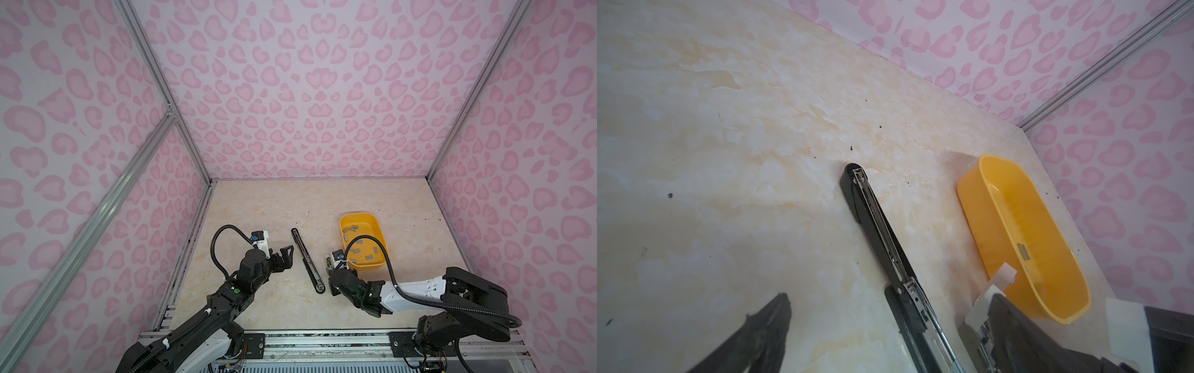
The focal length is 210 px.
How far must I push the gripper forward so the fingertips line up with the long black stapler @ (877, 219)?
Around 13.4 cm to go.

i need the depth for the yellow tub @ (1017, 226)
I'd say 42.5 cm.

